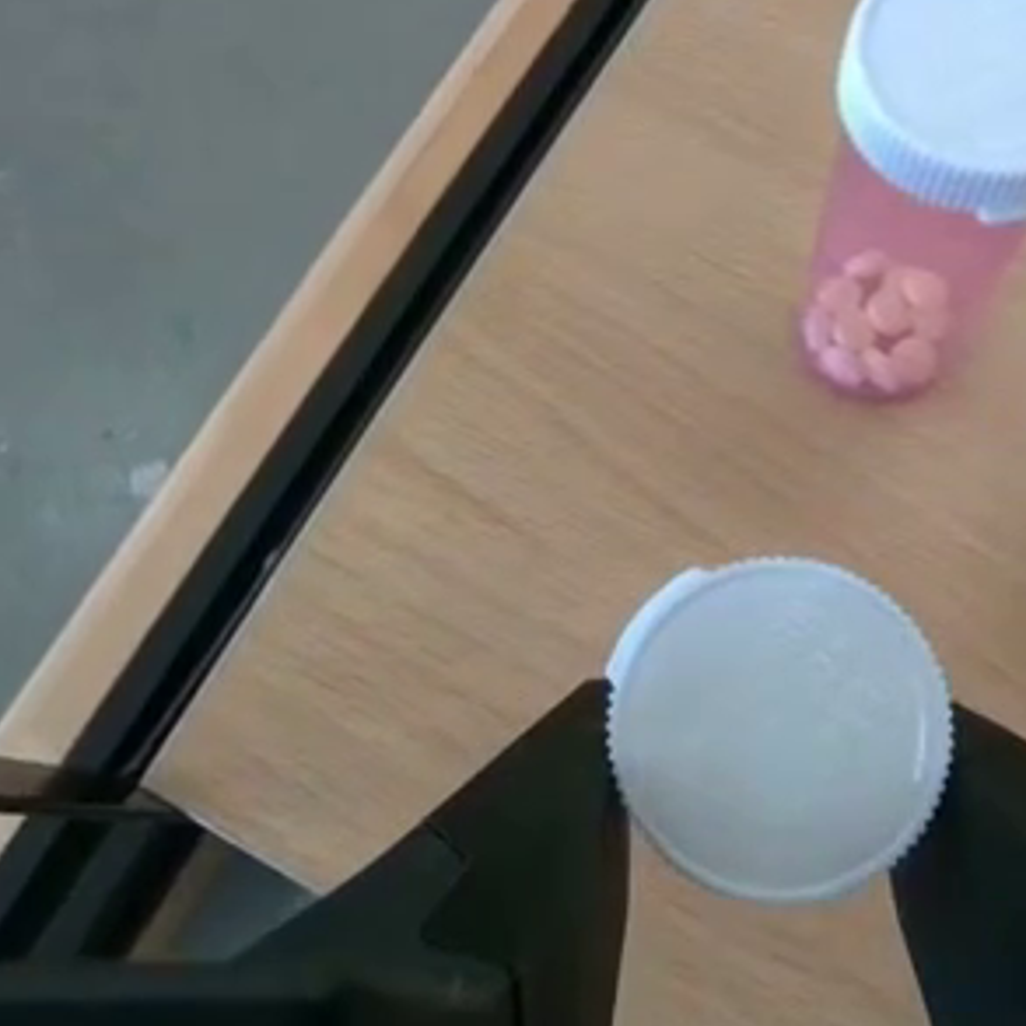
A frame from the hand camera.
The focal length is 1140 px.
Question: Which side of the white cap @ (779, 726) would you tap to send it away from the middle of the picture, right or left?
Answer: left

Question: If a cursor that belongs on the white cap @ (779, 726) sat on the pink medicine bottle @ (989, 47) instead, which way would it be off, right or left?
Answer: right

